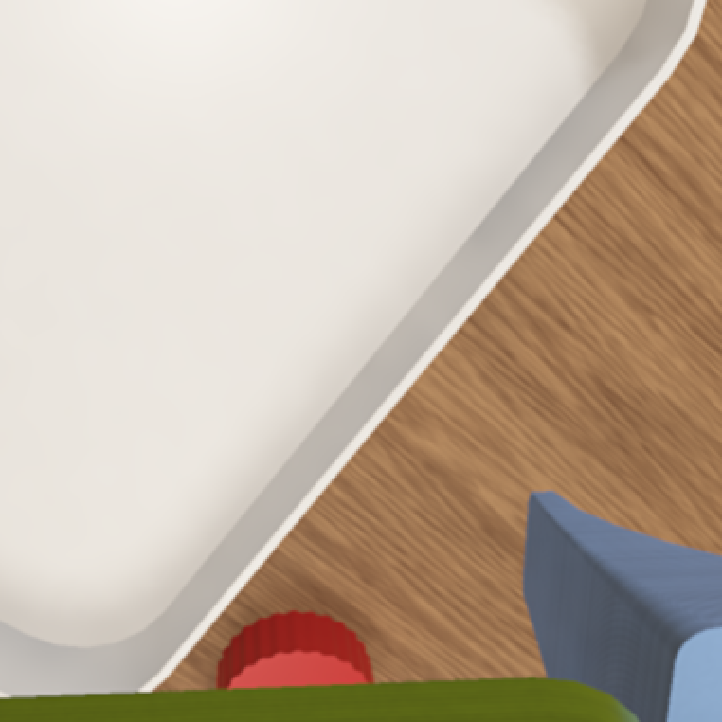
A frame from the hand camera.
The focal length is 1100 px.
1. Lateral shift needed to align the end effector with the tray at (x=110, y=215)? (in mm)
Approximately 32 millimeters left.
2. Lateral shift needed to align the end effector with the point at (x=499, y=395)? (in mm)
Approximately 92 millimeters right.
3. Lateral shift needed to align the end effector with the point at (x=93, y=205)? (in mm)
Approximately 37 millimeters left.
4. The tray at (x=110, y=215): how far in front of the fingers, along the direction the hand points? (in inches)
8.0 inches forward.
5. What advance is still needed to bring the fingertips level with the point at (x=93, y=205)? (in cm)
Estimated 20.3 centimeters.
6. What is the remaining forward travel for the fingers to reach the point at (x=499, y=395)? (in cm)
21.0 centimeters along the approach axis.
